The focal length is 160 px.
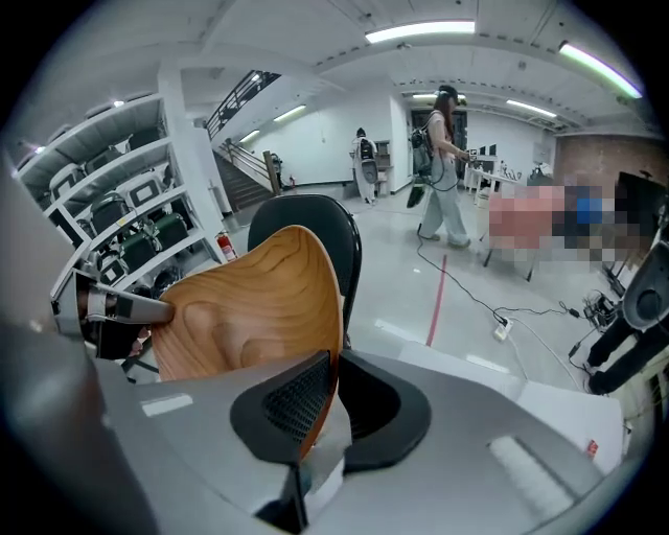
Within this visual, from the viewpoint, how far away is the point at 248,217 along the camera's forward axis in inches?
111.93

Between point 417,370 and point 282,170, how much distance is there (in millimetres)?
6196

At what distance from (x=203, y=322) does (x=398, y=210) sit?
2.932 metres

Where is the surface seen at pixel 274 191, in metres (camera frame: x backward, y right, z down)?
(-4.003, -1.686, -2.255)

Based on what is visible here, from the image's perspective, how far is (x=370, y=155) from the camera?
8.199 feet

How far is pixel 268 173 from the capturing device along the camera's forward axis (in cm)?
375.3

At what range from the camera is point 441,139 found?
94.0cm

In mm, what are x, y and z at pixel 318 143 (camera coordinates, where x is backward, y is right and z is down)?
(-3709, -453, -3607)

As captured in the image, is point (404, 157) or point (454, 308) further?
point (404, 157)

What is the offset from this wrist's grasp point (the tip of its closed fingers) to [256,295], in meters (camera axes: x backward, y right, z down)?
(-0.056, -0.079, -0.027)

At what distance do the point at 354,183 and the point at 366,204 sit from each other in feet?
3.332

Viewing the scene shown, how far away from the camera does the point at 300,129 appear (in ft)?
11.969

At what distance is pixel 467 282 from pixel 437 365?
1098mm

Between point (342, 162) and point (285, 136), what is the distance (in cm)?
224.1

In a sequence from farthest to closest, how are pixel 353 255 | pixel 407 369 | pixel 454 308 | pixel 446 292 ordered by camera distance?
pixel 446 292
pixel 454 308
pixel 353 255
pixel 407 369

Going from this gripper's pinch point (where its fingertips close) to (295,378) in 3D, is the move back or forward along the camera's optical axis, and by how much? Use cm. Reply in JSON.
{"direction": "back", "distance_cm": 3.3}

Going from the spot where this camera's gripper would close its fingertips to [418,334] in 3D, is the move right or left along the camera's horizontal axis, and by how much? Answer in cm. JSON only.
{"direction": "right", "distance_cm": 49.7}

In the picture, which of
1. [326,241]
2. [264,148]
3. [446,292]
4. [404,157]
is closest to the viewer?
[326,241]

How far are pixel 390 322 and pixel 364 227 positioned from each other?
1511 mm

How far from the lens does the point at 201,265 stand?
1.532 m

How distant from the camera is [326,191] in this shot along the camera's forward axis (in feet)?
12.174

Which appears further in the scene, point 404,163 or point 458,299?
point 404,163

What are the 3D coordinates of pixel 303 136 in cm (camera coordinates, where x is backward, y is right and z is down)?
(-375.3, -90.3, -398.4)

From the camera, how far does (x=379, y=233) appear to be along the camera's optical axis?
190.6 cm

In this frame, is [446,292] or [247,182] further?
[247,182]

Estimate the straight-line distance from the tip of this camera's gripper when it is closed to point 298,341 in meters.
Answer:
0.050

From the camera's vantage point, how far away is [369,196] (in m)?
2.981
